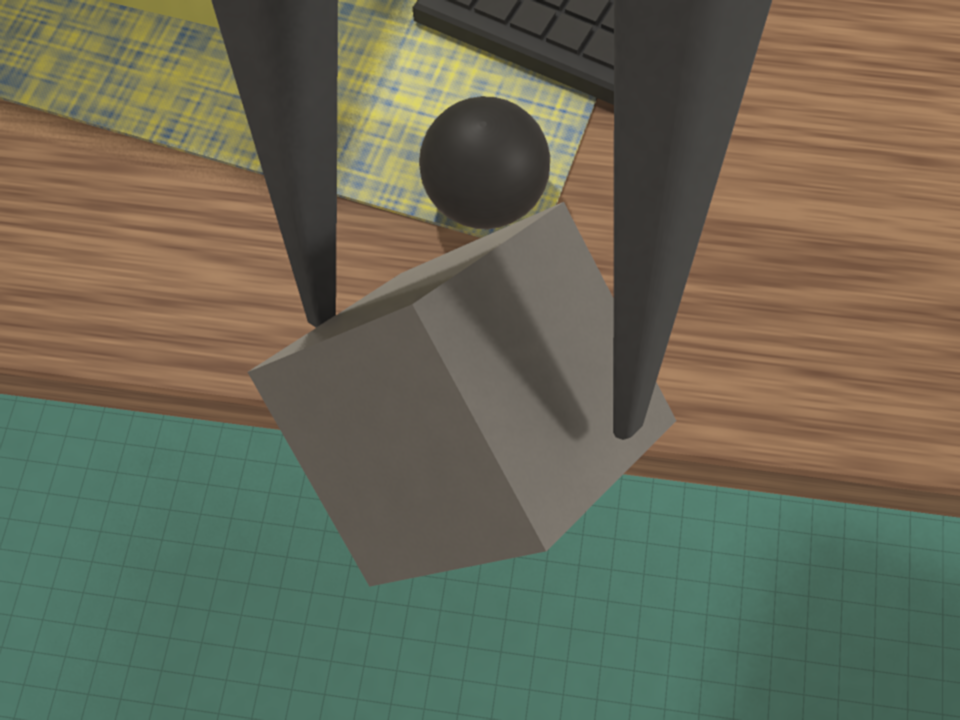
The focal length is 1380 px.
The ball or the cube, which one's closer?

The cube.

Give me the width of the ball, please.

About 0.055 m.

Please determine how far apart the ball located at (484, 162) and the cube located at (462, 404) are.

About 0.337 m.

